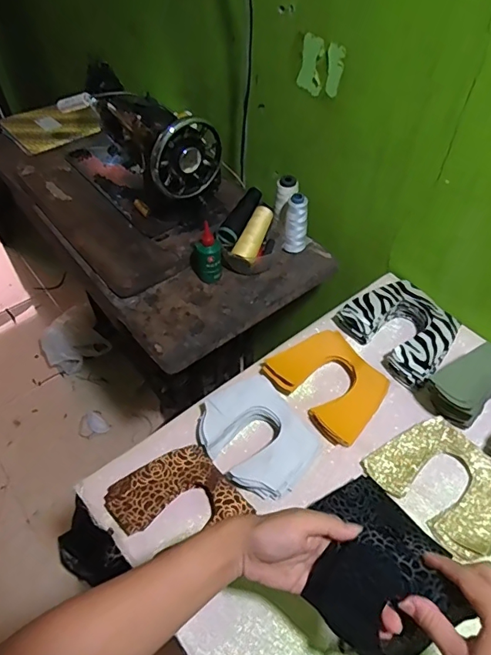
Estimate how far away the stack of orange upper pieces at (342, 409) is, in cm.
67.3
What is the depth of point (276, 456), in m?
0.602
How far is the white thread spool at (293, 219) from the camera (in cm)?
84.2
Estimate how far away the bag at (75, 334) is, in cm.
157.1
